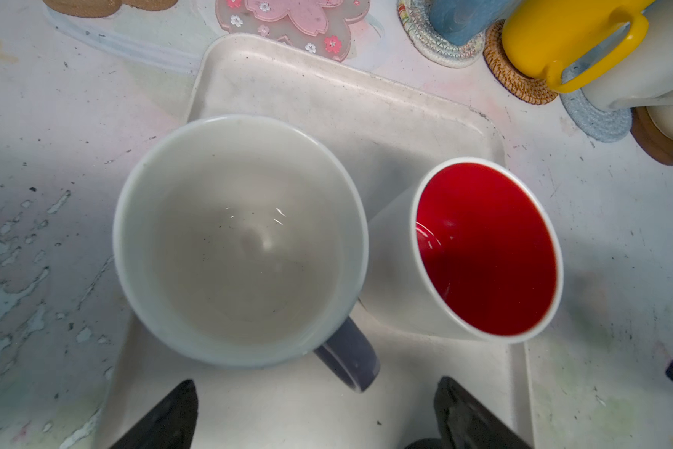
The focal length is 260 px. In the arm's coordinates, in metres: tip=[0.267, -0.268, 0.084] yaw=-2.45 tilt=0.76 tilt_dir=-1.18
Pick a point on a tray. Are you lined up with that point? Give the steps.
Tray: at (389, 128)
Going straight down, the gripper lands at: (281, 356)
Offset right in the image ≈ 0.089 m
Offset up in the image ≈ 0.169 m
Image right, in the arm's axes = (cos(yaw), sin(yaw)) = (cos(-2.45), sin(-2.45)) = (-0.770, -0.638)
Image up, in the arm's axes = (-sin(yaw), cos(yaw)) = (0.638, -0.770)
Move = offset right × image right + offset up × image up = 0.089 × (-0.770, -0.638) + 0.169 × (0.638, -0.770) = (0.039, -0.187) m
Target = tip + move = (0.267, -0.268) + (0.039, -0.187) = (0.306, -0.455) m
Distance to move = √(0.039² + (-0.187)²) = 0.191 m
Lined up (within 0.02 m)? 0.191 ≥ 0.02, so no
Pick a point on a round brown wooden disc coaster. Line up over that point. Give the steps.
Round brown wooden disc coaster: at (529, 89)
Going straight down, the gripper lands at: (281, 356)
Offset right in the image ≈ 0.261 m
Offset up in the image ≈ 0.242 m
Image right, in the arm's axes = (cos(yaw), sin(yaw)) = (cos(-2.45), sin(-2.45)) = (-0.770, -0.638)
Image up, in the arm's axes = (-sin(yaw), cos(yaw)) = (0.638, -0.770)
Move = offset right × image right + offset up × image up = 0.261 × (-0.770, -0.638) + 0.242 × (0.638, -0.770) = (-0.047, -0.353) m
Target = tip + move = (0.267, -0.268) + (-0.047, -0.353) = (0.220, -0.621) m
Distance to move = √((-0.047)² + (-0.353)²) = 0.356 m
Lined up to begin with (within 0.02 m)? 0.356 ≥ 0.02, so no
